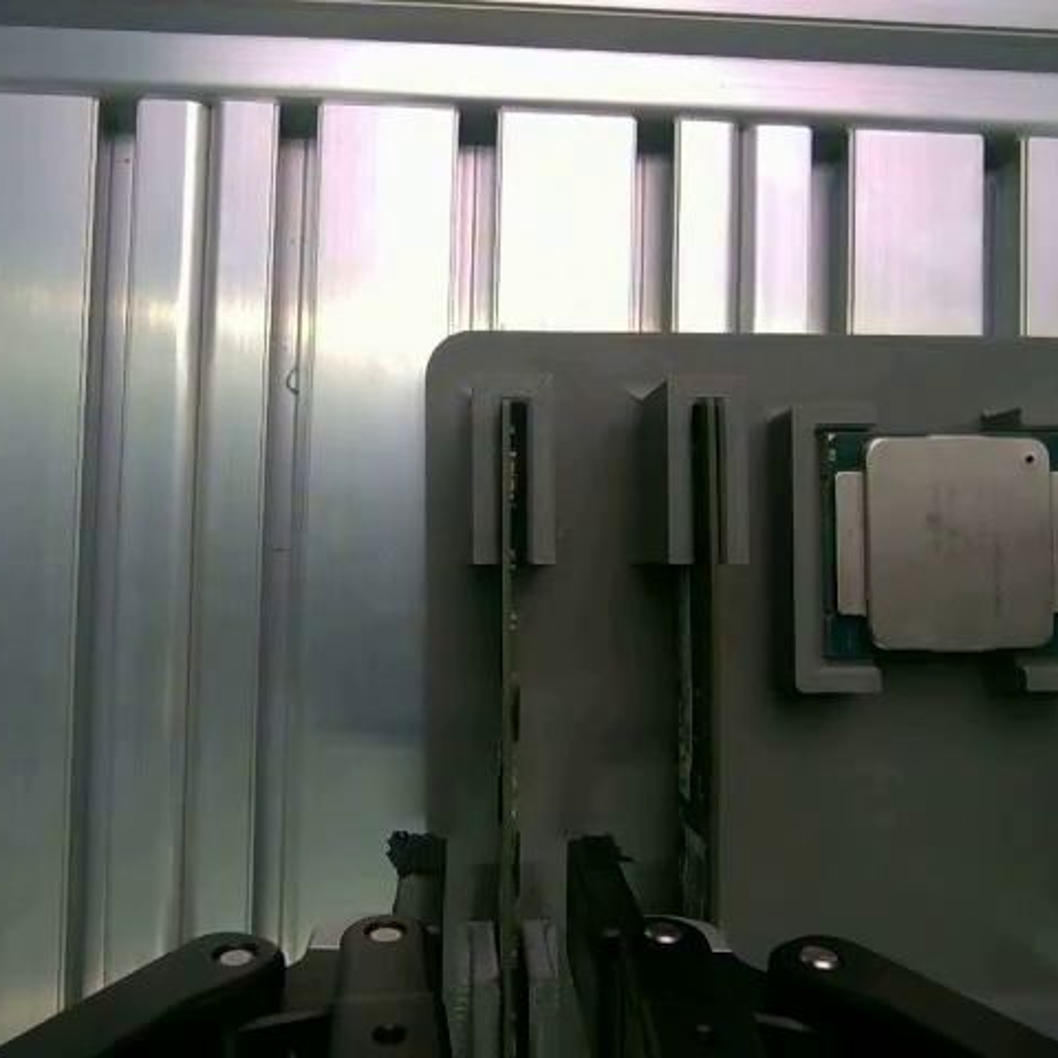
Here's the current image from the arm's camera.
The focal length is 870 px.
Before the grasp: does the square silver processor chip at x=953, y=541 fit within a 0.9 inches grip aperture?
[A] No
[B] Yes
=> [A] No
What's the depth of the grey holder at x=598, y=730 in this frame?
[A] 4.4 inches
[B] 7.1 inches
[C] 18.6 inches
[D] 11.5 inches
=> [B] 7.1 inches
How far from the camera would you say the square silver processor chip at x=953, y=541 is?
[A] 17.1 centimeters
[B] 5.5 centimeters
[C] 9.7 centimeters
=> [A] 17.1 centimeters
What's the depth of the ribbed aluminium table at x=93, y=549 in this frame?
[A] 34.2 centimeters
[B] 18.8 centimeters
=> [B] 18.8 centimeters
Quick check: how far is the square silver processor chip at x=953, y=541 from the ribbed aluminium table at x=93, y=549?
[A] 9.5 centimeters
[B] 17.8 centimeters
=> [B] 17.8 centimeters
